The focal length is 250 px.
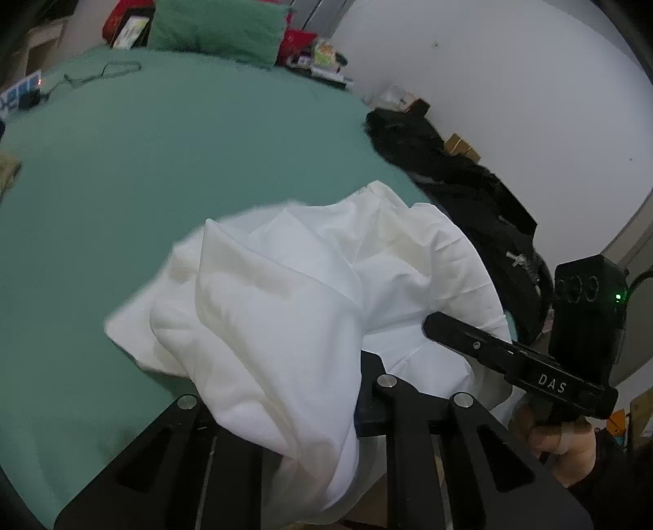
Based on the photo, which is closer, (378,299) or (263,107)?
(378,299)

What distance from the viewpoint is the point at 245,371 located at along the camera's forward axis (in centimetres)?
7.3

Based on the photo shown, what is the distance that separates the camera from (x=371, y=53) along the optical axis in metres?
1.480

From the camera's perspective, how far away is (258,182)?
299 mm

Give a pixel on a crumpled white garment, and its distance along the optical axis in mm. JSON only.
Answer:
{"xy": [294, 277], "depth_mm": 97}

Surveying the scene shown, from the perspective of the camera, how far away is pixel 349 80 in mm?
1081

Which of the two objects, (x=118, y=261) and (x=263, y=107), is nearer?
(x=118, y=261)

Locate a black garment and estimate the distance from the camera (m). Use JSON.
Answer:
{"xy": [429, 162], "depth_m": 0.561}

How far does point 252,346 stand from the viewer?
0.250 feet

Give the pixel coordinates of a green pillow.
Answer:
[220,29]

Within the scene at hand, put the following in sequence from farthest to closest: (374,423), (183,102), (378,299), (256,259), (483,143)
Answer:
1. (483,143)
2. (183,102)
3. (378,299)
4. (256,259)
5. (374,423)

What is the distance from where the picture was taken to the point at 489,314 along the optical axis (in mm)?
140

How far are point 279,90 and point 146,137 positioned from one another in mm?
548

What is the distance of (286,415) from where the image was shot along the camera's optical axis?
6.2 centimetres

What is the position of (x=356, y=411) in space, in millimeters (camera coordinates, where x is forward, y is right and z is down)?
(73, 11, 48)

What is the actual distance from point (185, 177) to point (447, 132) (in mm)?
2169

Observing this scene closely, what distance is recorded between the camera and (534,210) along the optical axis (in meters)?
1.291

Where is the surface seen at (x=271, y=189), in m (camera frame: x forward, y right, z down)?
(0.302, -0.065, -0.097)

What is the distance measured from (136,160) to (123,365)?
0.239 metres

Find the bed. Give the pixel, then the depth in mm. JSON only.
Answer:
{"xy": [163, 171], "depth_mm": 233}
